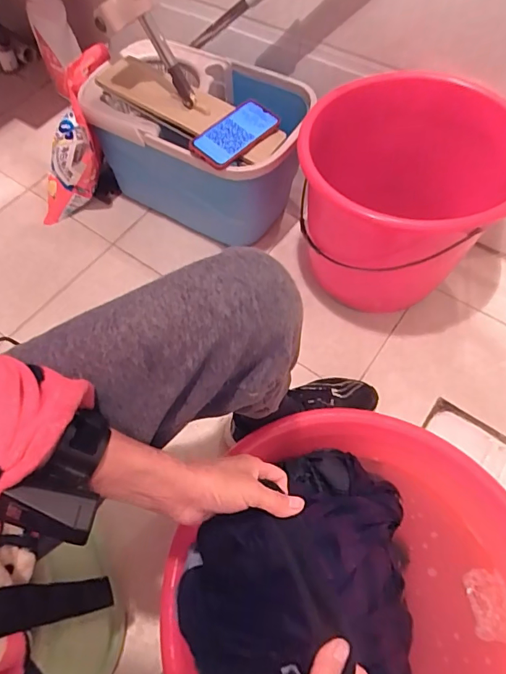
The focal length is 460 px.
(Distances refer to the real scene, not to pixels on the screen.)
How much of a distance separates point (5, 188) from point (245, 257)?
1056 mm

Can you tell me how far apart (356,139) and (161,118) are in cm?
36.3

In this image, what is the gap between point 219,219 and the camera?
1.001 meters

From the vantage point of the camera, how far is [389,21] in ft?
2.570

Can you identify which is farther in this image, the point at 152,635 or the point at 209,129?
the point at 209,129

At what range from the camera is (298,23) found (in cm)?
89.3

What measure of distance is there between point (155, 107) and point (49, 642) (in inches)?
32.82

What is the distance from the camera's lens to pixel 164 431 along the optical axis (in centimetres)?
42.1

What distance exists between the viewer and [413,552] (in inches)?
26.68

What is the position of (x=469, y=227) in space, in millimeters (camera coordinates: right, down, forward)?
(294, -152, 639)

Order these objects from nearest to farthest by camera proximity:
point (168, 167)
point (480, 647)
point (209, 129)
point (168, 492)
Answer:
1. point (168, 492)
2. point (480, 647)
3. point (209, 129)
4. point (168, 167)

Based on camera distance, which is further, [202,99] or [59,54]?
[59,54]

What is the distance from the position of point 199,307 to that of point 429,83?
68.1cm

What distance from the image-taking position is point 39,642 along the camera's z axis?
1.530ft

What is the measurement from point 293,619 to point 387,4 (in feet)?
2.959

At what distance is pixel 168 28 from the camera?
1090mm

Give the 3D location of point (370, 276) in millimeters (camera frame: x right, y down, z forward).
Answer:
(197, -105, 787)

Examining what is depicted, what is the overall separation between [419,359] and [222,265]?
0.636 metres

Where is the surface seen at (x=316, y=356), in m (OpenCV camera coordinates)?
(0.119, 0.035, 0.902)

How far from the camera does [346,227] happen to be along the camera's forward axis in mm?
704

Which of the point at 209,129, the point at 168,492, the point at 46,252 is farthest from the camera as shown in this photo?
the point at 46,252

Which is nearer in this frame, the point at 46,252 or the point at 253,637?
the point at 253,637

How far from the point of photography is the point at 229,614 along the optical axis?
1.488ft
